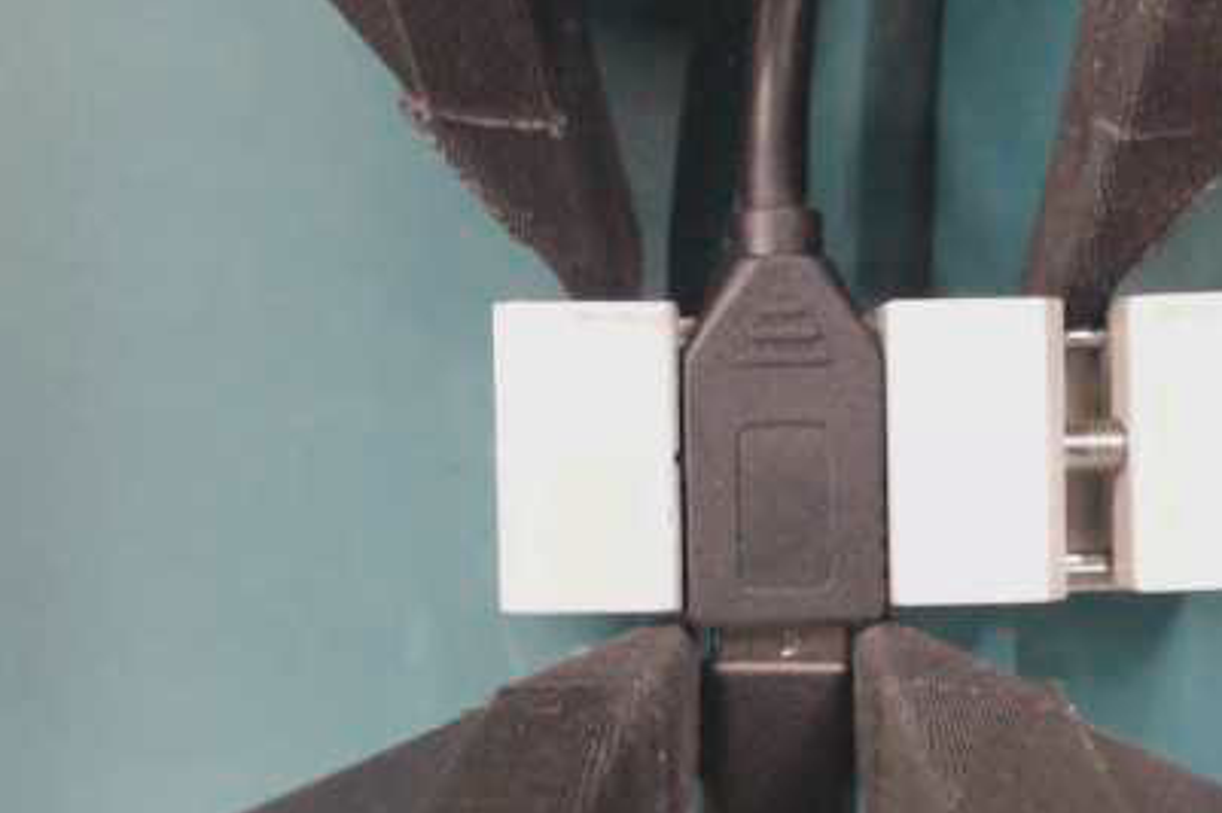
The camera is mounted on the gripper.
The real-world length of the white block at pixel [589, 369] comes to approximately 2.2 centimetres.
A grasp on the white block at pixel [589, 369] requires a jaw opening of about 1.2 centimetres.
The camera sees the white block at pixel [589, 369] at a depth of 14.0 centimetres.
